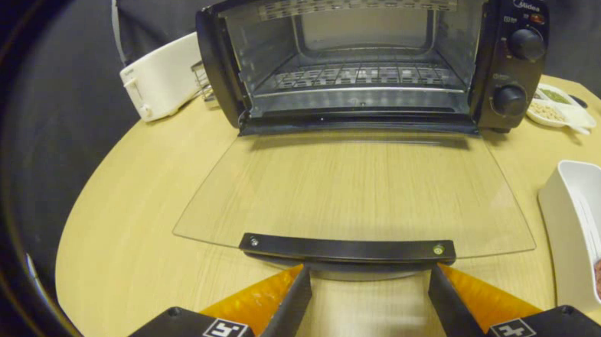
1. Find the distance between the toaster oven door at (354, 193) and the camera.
Roughly 20.9 centimeters
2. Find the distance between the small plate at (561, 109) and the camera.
Roughly 20.5 centimeters
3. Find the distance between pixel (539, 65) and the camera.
Roughly 12.6 centimeters
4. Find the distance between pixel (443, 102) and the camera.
Roughly 22.6 centimeters
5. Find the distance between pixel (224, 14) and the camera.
Roughly 19.8 centimeters
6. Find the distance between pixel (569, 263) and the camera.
Roughly 7.5 centimeters
